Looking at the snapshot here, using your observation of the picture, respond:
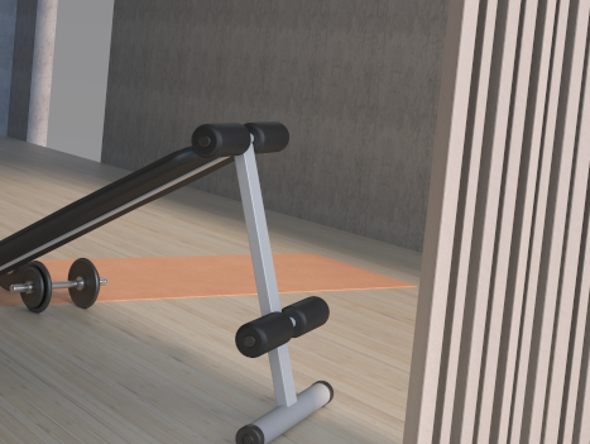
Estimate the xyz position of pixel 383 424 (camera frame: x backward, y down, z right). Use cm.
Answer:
(-299, 52, 23)

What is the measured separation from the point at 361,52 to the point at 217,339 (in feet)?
9.67

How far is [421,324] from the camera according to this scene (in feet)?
4.18

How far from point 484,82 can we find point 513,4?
3.7 inches

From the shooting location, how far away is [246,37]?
710cm

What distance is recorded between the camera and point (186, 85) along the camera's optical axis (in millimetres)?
7676

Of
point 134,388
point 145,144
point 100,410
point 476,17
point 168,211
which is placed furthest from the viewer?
point 145,144

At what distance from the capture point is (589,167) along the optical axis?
1378 millimetres

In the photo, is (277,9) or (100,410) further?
(277,9)

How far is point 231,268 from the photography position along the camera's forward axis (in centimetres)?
488

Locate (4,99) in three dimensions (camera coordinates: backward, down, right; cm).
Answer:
(-1008, -112, -267)

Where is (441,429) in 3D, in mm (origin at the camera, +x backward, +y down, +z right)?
(-1277, 227, 160)

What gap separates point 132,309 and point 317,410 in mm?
1115

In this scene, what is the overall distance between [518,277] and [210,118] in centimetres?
623

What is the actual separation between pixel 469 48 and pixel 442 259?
9.0 inches

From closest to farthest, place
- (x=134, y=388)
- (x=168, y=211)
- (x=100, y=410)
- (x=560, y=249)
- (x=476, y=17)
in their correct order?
(x=476, y=17) → (x=560, y=249) → (x=100, y=410) → (x=134, y=388) → (x=168, y=211)

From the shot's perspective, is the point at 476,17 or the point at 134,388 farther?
the point at 134,388

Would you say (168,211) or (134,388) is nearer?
(134,388)

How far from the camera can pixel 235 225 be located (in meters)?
6.13

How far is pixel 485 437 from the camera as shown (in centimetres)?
132

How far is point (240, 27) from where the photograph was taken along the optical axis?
23.5 ft

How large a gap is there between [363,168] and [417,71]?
66 centimetres

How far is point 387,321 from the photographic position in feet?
13.7
